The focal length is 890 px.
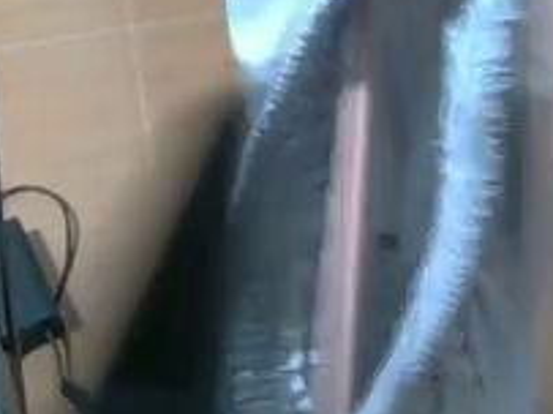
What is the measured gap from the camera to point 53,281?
55.15 inches

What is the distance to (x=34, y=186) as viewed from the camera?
151.7cm

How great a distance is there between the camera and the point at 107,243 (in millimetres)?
1431

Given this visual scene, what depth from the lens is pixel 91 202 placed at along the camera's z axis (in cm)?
148.3

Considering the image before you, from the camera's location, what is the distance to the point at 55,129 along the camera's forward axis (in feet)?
5.204

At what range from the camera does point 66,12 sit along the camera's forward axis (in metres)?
1.759
